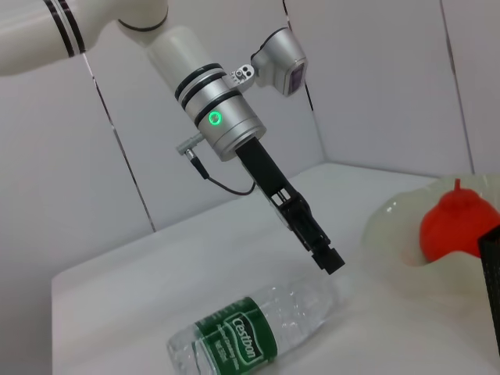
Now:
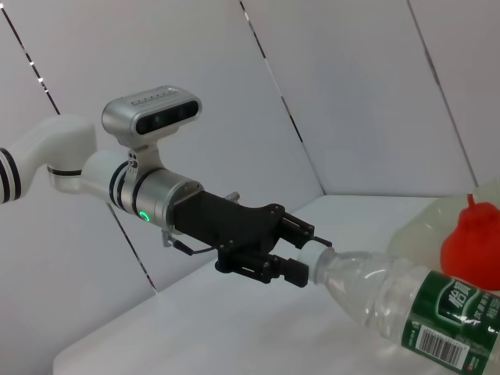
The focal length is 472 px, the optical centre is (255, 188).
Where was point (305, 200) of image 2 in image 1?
[306, 165]
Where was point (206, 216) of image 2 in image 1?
moved
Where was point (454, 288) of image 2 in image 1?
moved
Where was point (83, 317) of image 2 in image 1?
[83, 243]
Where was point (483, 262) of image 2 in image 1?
[457, 241]
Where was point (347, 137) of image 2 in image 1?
[355, 110]
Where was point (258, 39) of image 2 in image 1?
out of view
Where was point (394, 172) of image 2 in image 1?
[395, 150]
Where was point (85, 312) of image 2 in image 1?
[86, 239]
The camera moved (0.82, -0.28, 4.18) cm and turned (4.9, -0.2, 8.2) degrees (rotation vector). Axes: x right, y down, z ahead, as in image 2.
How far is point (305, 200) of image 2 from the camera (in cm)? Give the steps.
Same point in image 1: (306, 165)
Lens distortion: small
Without the rotation = (306, 165) rotated by (-4.9, 0.2, -8.2) degrees = (307, 198)
Disparity in x = 307 - 305 = 2 px, too small to triangulate
Depth ≈ 100.6 cm
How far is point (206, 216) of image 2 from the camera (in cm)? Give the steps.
Same point in image 1: it moved, so can't triangulate
Depth ≈ 43.0 cm
